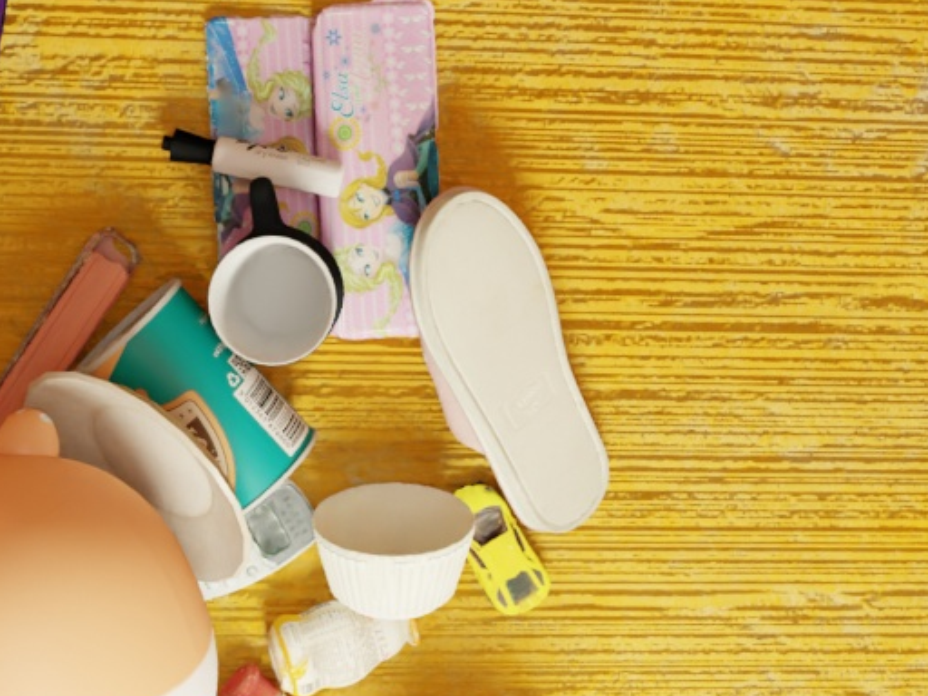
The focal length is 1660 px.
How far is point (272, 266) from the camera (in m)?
1.075
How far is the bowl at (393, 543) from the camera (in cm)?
118.8
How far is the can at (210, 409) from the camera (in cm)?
114.9
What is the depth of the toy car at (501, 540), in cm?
123.2
